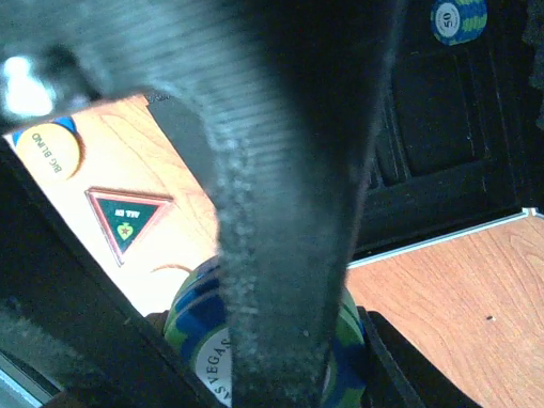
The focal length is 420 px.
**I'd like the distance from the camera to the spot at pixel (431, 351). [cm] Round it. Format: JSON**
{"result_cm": 40}

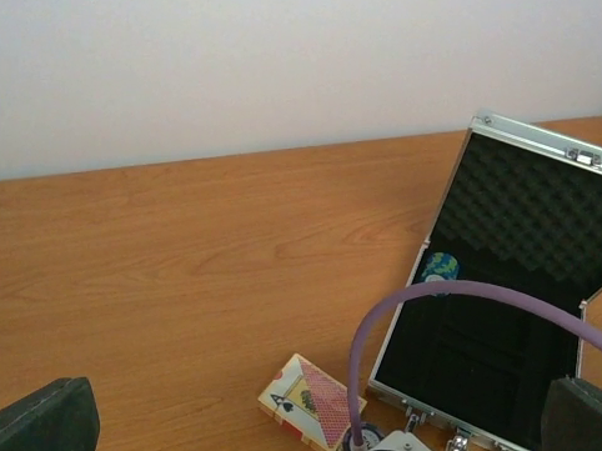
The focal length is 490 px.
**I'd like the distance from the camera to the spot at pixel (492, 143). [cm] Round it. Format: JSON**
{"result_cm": 45}

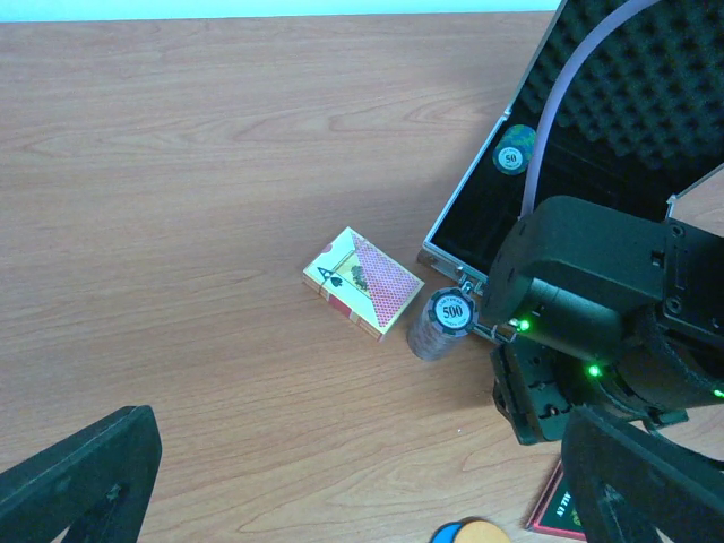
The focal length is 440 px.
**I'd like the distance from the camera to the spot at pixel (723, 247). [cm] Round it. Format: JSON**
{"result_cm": 18}

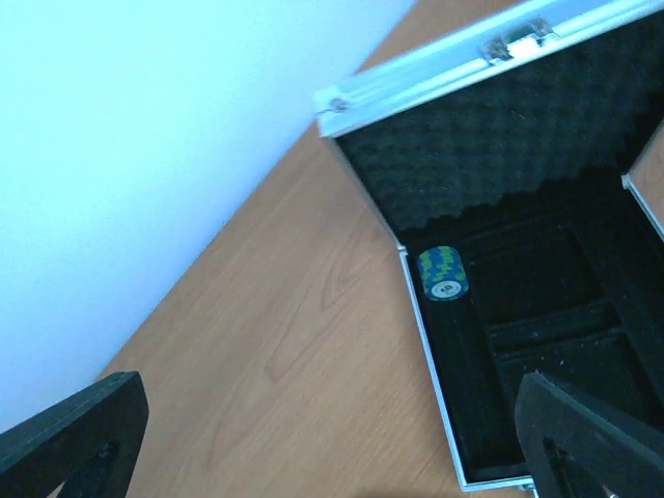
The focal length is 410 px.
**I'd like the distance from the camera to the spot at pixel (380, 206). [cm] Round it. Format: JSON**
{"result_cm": 31}

